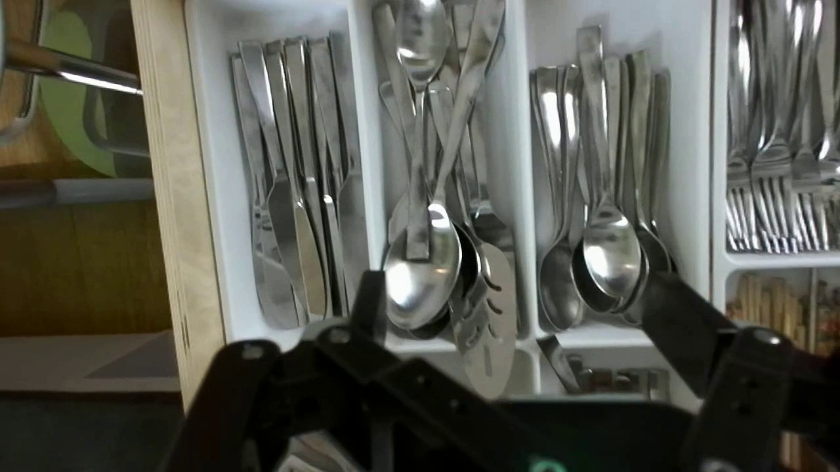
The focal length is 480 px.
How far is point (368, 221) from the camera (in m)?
0.378
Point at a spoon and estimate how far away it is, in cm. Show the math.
Position in the image: (611, 241)
Opposite edges: (585, 27), (615, 297)
Span in pixels = sqrt((615 - 585)^2 + (297 - 27)^2) = 272 px
True span: about 20.3 cm
Depth = focal length * true span / span in pixels = 480 * 20.3 / 272 = 35.8 cm
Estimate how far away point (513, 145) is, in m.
0.358
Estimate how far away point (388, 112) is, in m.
0.390
